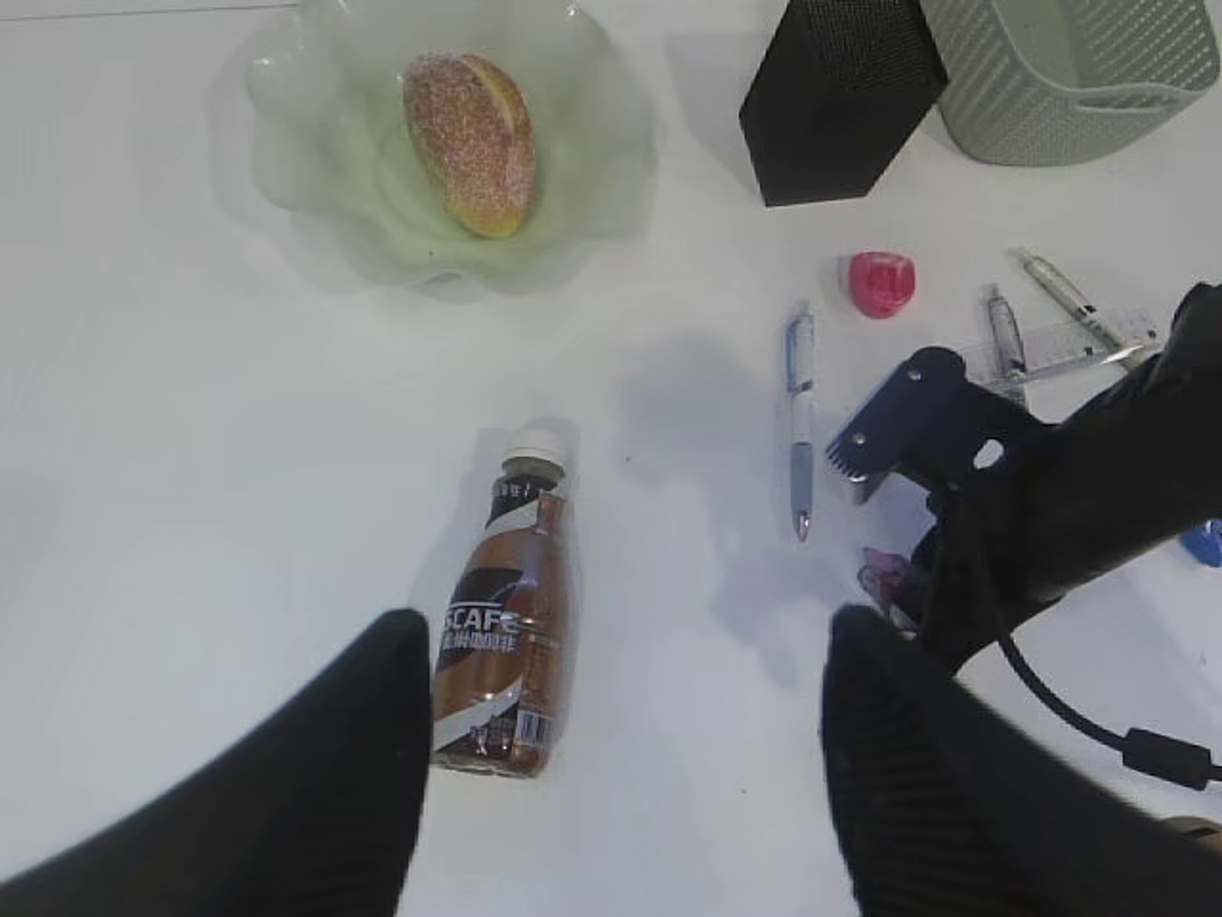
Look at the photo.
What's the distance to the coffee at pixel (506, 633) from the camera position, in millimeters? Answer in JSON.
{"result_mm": 419}
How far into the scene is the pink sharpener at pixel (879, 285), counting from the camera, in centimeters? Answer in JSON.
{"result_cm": 56.9}
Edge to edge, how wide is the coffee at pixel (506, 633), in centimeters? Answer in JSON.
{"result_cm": 6.0}
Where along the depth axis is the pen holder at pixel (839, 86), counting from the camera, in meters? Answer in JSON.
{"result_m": 0.495}
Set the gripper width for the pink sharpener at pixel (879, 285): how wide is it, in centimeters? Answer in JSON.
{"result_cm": 3.8}
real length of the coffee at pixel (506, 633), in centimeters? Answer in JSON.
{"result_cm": 16.8}
